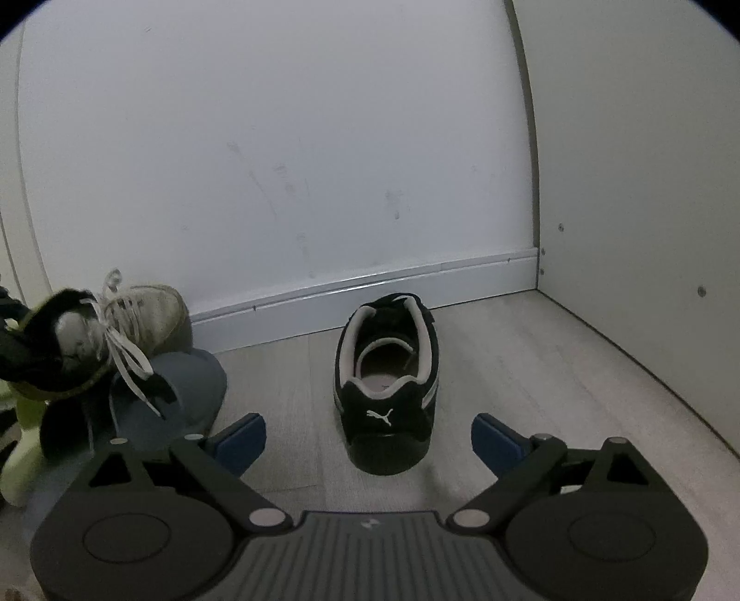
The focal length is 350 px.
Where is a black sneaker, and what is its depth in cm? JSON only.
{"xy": [399, 428], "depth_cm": 22.7}
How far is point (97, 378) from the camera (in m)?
0.251
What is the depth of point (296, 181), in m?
0.371
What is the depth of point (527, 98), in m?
0.360
